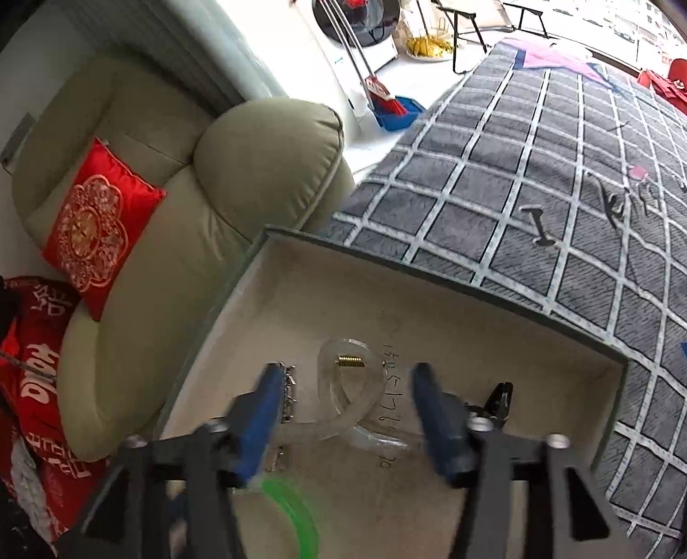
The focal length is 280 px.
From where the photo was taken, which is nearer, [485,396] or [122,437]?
[485,396]

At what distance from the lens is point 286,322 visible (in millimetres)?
168

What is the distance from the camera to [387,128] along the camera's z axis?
1.051 m

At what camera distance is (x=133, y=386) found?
391mm

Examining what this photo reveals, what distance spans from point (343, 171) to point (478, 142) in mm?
293

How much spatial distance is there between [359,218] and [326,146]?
0.244 m

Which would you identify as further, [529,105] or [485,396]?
[529,105]

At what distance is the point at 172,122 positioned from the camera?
2.108ft

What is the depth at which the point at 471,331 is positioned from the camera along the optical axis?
0.393 ft

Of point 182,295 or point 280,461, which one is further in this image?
point 182,295

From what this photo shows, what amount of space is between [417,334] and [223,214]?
0.358 metres

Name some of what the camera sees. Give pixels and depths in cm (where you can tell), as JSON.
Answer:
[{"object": "silver clip", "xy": [286, 399]}, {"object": "grey checked blanket", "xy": [561, 181], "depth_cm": 14.3}, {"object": "tray", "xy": [446, 514], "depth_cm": 9.0}, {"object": "black clip", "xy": [497, 401], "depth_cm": 10.1}]

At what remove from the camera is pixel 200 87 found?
621mm

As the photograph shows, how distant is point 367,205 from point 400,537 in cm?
20.1

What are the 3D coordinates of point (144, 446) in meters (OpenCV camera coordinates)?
(-0.062, 0.050, 0.060)

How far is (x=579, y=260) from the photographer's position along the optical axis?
0.121m

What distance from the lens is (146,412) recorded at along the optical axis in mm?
423

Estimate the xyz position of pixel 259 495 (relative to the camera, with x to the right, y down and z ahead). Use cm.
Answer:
(-5.0, 12.4, 12.4)
